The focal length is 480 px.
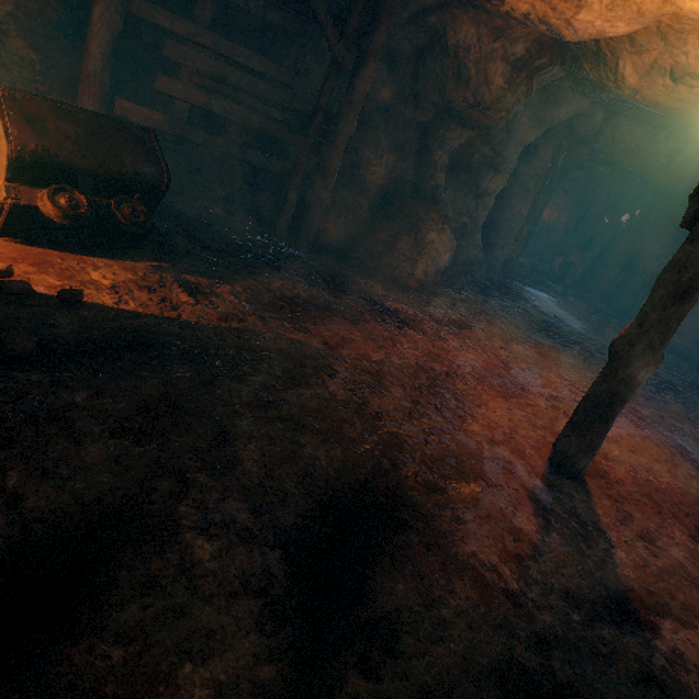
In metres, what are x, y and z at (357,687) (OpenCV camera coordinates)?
(0.05, 1.53, 2.27)

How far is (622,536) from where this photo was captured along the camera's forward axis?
13.5 ft

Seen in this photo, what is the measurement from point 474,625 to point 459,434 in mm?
2106

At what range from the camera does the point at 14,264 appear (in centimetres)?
453

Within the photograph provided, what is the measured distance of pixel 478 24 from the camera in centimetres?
775

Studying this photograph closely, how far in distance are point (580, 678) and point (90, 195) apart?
5.62m

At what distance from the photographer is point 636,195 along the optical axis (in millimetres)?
20415

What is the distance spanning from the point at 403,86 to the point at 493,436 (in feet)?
24.1

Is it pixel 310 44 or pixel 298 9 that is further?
pixel 310 44

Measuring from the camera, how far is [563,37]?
6457 mm

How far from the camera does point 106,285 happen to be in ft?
15.7

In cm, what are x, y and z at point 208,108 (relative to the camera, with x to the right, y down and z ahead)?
(-213, -370, 750)

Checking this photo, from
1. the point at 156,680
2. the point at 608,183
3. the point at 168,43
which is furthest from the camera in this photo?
the point at 608,183

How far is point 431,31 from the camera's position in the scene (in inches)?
325

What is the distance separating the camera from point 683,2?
5194mm

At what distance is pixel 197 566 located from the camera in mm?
2432

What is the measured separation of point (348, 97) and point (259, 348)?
195 inches

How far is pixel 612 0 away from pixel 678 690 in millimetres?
6976

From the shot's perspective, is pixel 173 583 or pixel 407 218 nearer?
pixel 173 583

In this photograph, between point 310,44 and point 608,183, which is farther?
point 608,183

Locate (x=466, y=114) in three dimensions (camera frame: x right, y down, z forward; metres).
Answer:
(2.31, -4.60, 9.11)

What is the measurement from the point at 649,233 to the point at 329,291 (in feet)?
54.9

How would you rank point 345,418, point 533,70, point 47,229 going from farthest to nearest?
point 533,70 → point 47,229 → point 345,418
